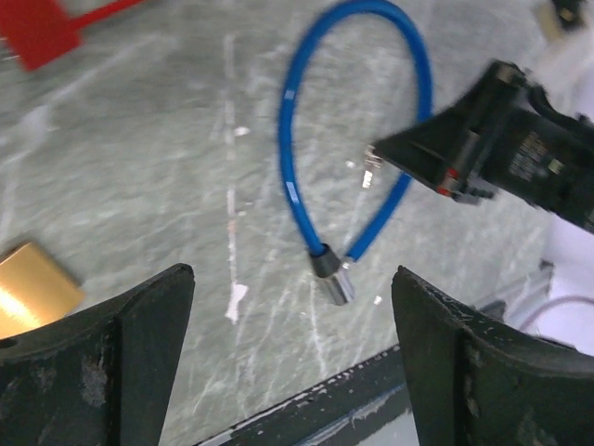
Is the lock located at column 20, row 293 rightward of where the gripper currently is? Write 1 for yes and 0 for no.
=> 0
